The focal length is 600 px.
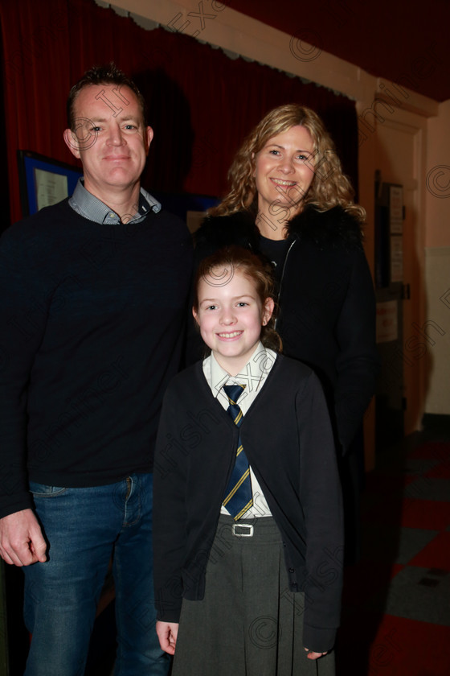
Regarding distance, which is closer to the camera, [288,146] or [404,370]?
[288,146]

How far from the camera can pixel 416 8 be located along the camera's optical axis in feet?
11.3

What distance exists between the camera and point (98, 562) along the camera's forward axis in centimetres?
147

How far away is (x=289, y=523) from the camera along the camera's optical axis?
1.27 meters

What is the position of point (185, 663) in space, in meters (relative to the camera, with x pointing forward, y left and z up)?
(1.31, 0.09, -0.71)

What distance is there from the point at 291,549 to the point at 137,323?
0.63 metres

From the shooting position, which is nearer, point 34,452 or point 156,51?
point 34,452

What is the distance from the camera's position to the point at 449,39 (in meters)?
3.91

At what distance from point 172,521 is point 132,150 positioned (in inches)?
35.3

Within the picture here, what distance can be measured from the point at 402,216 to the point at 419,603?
3.50 meters

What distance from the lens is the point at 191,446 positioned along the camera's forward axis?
1.34 meters

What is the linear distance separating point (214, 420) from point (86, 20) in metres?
1.88

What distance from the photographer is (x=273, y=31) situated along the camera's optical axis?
3.54 m

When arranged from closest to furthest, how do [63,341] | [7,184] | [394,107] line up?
1. [63,341]
2. [7,184]
3. [394,107]

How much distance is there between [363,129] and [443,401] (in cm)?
263

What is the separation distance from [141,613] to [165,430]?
0.58 meters

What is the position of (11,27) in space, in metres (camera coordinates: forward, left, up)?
(2.09, 0.74, 1.08)

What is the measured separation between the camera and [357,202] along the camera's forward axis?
4430 millimetres

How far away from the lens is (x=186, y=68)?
9.43 feet

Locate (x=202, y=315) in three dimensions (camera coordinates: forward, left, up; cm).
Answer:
(138, 5, 5)

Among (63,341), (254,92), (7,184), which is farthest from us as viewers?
(254,92)

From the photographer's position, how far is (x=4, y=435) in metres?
1.36

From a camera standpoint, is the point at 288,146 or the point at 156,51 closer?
the point at 288,146
